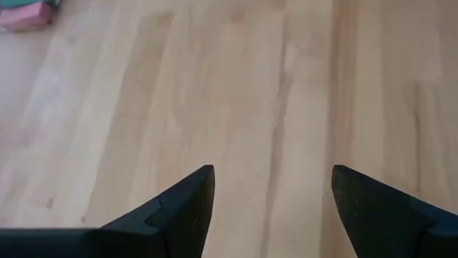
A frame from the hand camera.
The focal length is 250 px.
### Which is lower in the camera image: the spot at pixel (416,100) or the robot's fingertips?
In the camera image, the robot's fingertips appear lower than the spot at pixel (416,100).

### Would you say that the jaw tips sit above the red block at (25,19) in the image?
No.

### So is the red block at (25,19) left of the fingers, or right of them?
Looks like left.

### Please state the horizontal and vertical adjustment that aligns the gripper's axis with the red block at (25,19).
Shift 32.6 centimetres to the left and 9.0 centimetres up.

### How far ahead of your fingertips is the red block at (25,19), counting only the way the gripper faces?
It's 29.0 centimetres.

